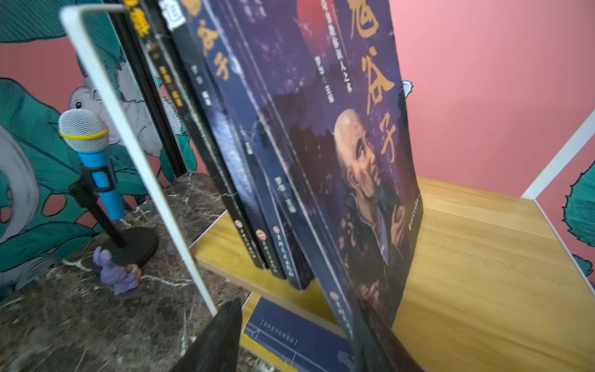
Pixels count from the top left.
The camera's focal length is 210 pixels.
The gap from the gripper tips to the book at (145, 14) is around 5 inches.
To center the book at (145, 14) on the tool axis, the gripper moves 2 inches left and 4 inches up.
